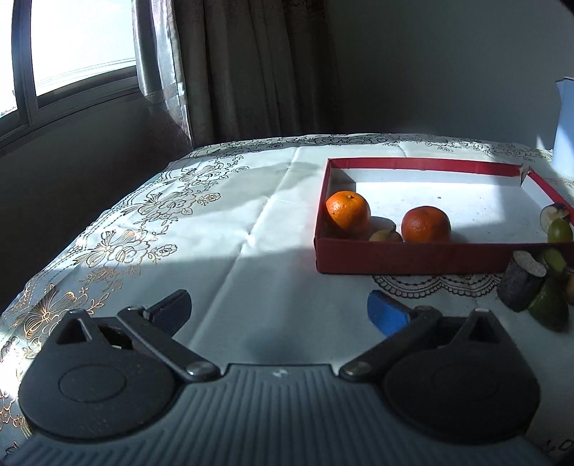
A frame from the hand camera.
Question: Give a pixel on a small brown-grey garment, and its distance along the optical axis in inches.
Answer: I don't see any small brown-grey garment in this image.

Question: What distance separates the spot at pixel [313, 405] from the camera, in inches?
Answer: 1.9 inches

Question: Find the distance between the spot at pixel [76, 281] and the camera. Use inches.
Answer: 9.0 inches

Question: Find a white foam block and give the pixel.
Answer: I don't see the white foam block anywhere in the frame.

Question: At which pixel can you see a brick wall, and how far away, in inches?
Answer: I'd need a view that shows the brick wall, and this one doesn't.

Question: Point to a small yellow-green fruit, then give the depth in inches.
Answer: [386, 236], 7.7 inches

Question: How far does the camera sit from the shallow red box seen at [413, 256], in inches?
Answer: 7.1 inches

